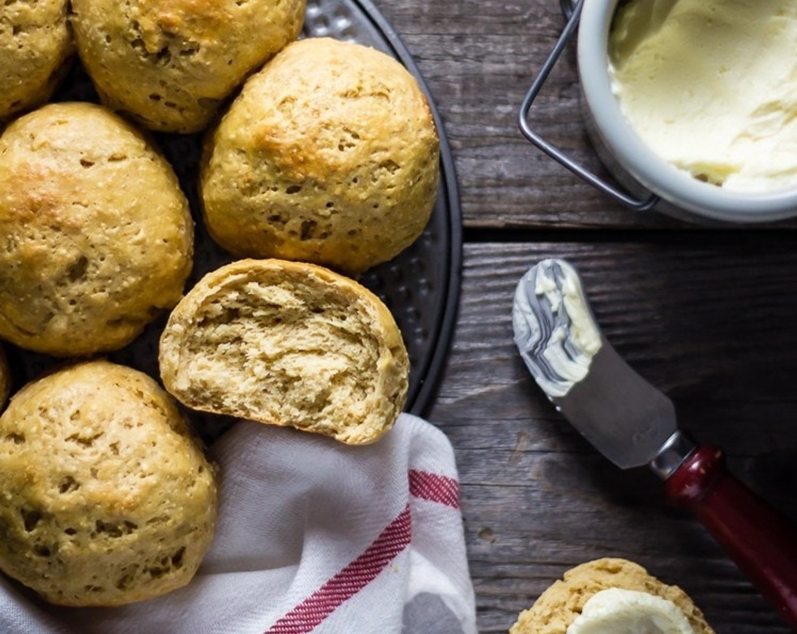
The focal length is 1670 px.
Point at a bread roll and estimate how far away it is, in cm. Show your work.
Pixel: (287, 351)
Edge pixels: (168, 325), (405, 377)
Span in pixels = sqrt((405 - 168)**2 + (377 - 325)**2) = 243 px
Physical span ~ 7.0 cm
Distance from the camera = focal length * physical span / span in pixels = 1670 * 7.0 / 243 = 48.1 cm
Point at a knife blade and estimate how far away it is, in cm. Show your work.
Pixel: (600, 376)
Edge pixels: (523, 277), (651, 460)
Span in pixels = sqrt((651 - 523)**2 + (460 - 277)**2) = 223 px
Physical span ~ 7.1 cm
Distance from the camera = focal length * physical span / span in pixels = 1670 * 7.1 / 223 = 53.2 cm
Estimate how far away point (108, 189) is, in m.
0.473
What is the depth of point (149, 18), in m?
0.465
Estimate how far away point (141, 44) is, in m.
0.469
